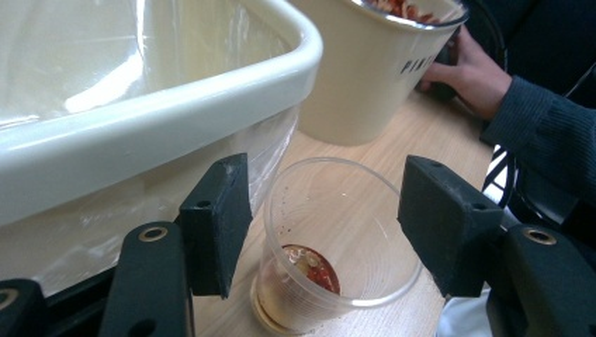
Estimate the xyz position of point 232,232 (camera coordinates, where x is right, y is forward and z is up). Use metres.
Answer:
(-0.018, 0.084, -0.018)

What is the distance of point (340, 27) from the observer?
222mm

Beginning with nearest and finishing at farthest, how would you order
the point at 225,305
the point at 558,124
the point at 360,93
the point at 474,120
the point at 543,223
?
1. the point at 225,305
2. the point at 360,93
3. the point at 558,124
4. the point at 474,120
5. the point at 543,223

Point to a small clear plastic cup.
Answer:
[338,243]

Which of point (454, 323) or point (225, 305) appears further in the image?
point (454, 323)

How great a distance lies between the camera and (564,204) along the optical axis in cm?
63.9

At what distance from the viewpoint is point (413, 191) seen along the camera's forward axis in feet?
0.313

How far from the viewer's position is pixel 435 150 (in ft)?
1.114

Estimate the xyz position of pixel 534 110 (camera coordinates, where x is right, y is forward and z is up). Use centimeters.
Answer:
(26.8, 33.9, 6.5)

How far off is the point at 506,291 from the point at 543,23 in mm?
605

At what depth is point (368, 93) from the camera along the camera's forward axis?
25.8cm

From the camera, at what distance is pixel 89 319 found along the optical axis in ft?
0.194

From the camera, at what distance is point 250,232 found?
0.218 m

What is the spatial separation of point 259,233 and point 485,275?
163mm

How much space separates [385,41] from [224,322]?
0.215m

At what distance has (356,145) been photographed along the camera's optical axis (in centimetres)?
30.7

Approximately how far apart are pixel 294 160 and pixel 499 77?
0.915 feet

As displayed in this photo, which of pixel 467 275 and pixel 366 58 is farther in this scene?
pixel 366 58
